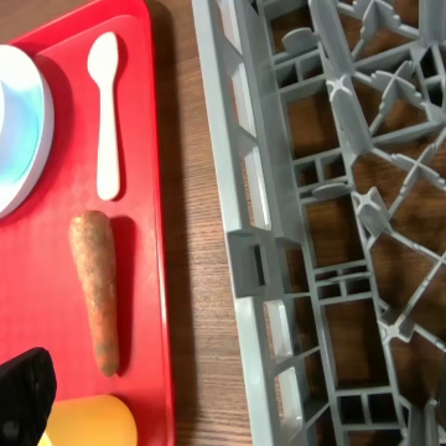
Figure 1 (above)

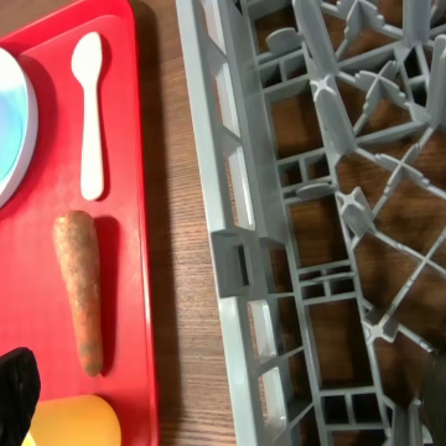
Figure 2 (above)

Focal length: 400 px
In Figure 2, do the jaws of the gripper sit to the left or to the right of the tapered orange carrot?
Right.
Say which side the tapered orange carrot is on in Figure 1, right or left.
Left.
